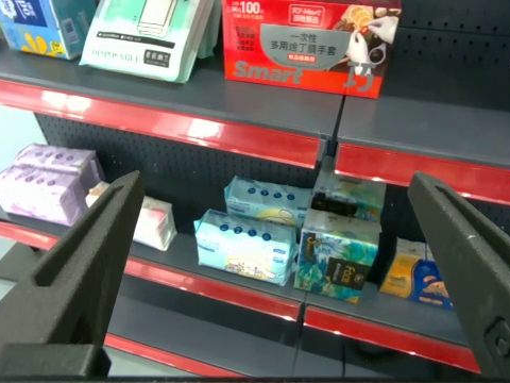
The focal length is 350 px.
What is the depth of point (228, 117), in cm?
45.7
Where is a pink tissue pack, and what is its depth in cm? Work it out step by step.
Position in the image: (36, 193)
Edge pixels: (34, 217), (41, 169)
Apparent size = √((41 - 34)² + (217 - 169)²) = 49 px
Actual size ≈ 11.1 cm
Depth = focal length × actual size / apparent size = 350 × 11.1 / 49 = 79.3 cm
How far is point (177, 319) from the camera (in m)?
1.04
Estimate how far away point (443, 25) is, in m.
0.58
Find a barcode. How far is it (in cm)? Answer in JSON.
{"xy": [67, 25], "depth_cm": 55.5}
